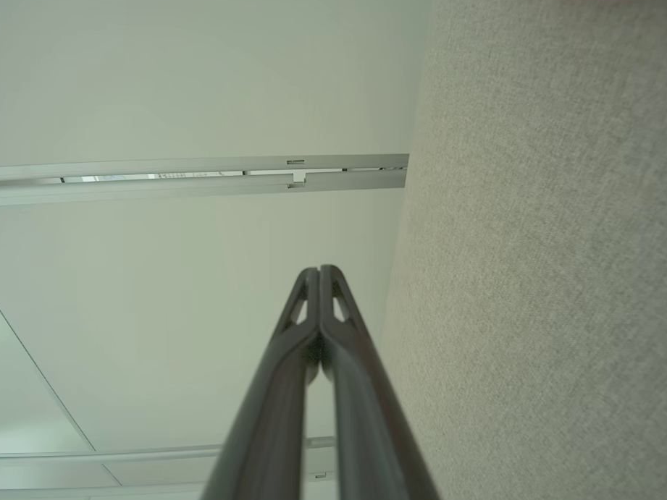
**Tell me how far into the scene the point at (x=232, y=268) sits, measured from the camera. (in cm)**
80.2

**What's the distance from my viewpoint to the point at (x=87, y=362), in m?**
0.862

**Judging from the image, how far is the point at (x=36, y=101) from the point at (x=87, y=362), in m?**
0.627

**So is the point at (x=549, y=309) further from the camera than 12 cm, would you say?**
Yes.

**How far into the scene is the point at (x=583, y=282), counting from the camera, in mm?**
162

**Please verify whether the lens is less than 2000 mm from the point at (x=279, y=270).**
Yes.

